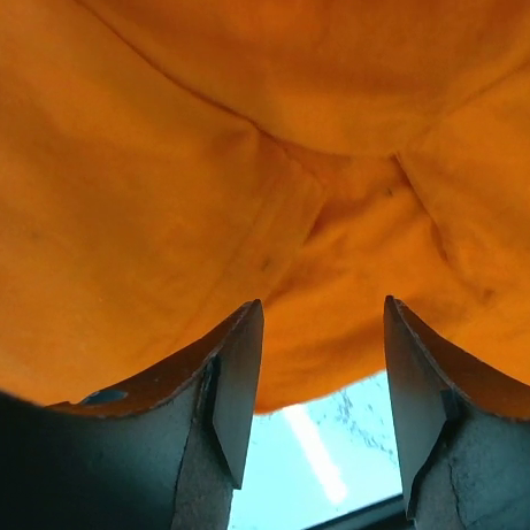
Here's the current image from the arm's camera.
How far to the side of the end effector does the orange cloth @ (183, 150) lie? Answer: 48 millimeters to the left
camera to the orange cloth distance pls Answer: 158 millimeters
